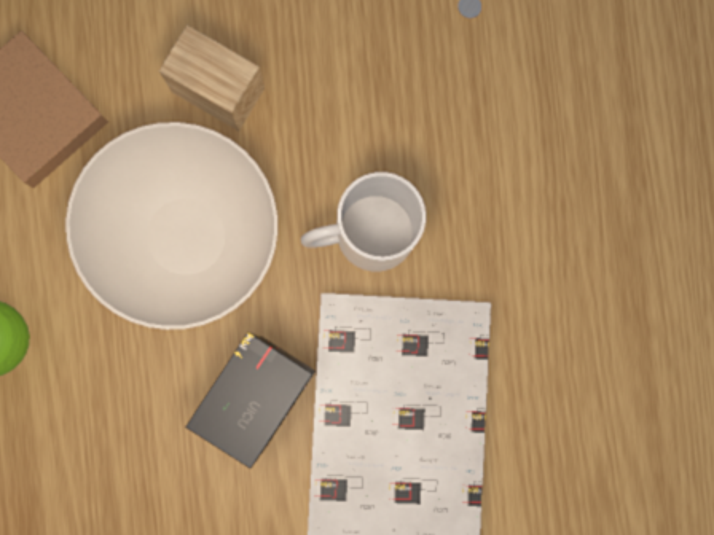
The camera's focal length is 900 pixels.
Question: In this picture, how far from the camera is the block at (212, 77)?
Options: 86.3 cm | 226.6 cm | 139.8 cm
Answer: 86.3 cm

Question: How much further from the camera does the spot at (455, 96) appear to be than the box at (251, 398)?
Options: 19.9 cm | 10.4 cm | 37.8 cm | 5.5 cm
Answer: 19.9 cm

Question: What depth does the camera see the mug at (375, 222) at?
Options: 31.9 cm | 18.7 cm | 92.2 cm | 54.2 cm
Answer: 92.2 cm

